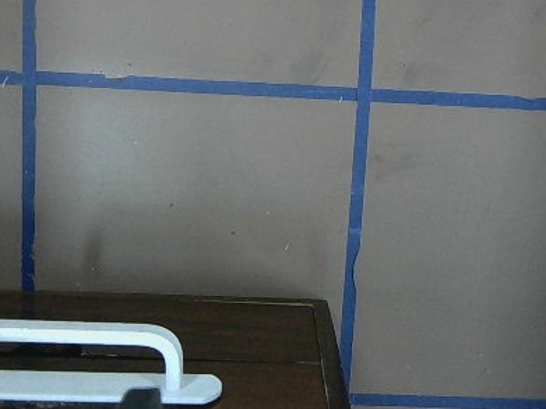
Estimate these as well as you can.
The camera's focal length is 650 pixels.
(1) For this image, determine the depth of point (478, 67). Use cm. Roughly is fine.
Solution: 47 cm
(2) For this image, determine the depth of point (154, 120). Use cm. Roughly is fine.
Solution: 48 cm
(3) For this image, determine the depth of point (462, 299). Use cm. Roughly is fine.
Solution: 50 cm
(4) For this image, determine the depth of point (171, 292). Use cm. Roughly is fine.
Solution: 51 cm
